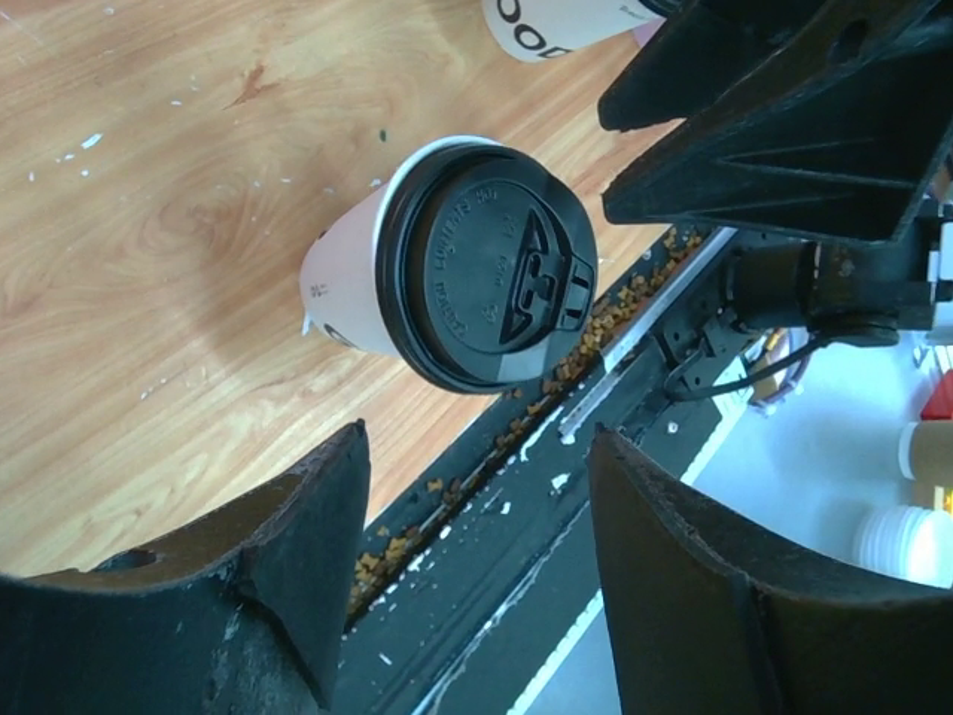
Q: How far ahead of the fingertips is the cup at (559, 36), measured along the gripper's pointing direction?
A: 27.7 centimetres
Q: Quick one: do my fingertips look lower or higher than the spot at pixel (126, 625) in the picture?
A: Higher
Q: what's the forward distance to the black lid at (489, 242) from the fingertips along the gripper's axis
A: 9.0 centimetres
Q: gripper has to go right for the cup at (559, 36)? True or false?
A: True
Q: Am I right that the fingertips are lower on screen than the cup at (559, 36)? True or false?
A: True
